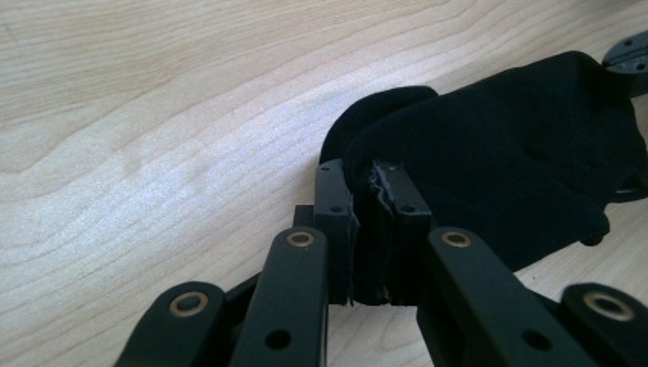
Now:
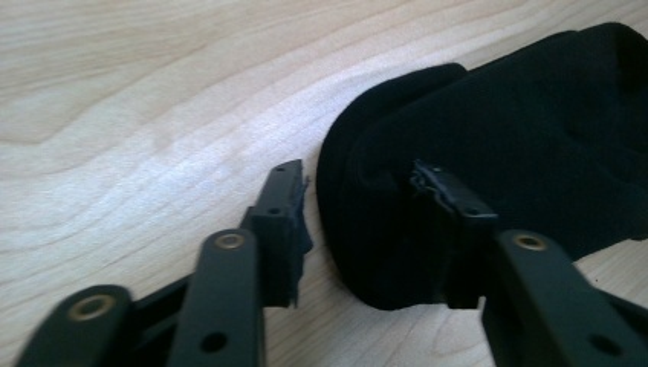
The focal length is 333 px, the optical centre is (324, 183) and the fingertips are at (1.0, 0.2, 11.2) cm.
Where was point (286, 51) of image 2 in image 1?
[244, 81]
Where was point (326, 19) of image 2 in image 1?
[281, 50]
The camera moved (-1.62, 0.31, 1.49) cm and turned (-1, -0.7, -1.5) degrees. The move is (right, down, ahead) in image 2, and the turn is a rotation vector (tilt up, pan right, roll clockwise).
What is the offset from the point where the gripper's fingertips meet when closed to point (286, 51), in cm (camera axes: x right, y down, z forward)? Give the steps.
Same point in image 1: (244, 81)
Lens distortion: small
Corrected for the turn = (244, 81) rotated by (1, 0.7, 1.5) degrees = (251, 73)
Parallax in x = 251 - 286 = -35 px
Pixels from centre = 251 - 324 = -73 px
Depth = (focal length * move right - pixels from centre * move ahead) / parallax = (333 * (-1.62) - (-73) * 1.49) / (-35) = (-539.46 - (-108.77)) / (-35) = -430.69 / (-35) = 12.3 cm
Right of the camera = (x - centre x) * depth / focal length = (286 - 324) * 12.3 / 333 = -1.4 cm
Down from the camera = (y - centre y) * depth / focal length = (51 - 183) * 12.3 / 333 = -4.9 cm
Offset = (right, down, depth) - fingertips = (-1.4, -4.9, 12.3) - (1.0, 0.2, 11.2) = (-2.4, -5.1, 1.1) cm
Is that point where the fingertips would close? no
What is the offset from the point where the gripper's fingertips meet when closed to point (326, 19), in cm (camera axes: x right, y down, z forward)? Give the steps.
Same point in image 1: (281, 50)
Lens distortion: small
Corrected for the turn = (281, 50) rotated by (1, 0.7, 1.5) degrees = (288, 42)
Parallax in x = 288 - 326 = -38 px
Pixels from centre = 288 - 324 = -36 px
Depth = (focal length * move right - pixels from centre * move ahead) / parallax = (333 * (-1.62) - (-36) * 1.49) / (-38) = (-539.46 - (-53.64)) / (-38) = -485.82 / (-38) = 12.8 cm
Right of the camera = (x - centre x) * depth / focal length = (326 - 324) * 12.8 / 333 = 0.1 cm
Down from the camera = (y - centre y) * depth / focal length = (19 - 183) * 12.8 / 333 = -6.3 cm
Offset = (right, down, depth) - fingertips = (0.1, -6.3, 12.8) - (1.0, 0.2, 11.2) = (-0.9, -6.5, 1.6) cm
Is that point where the fingertips would close? no
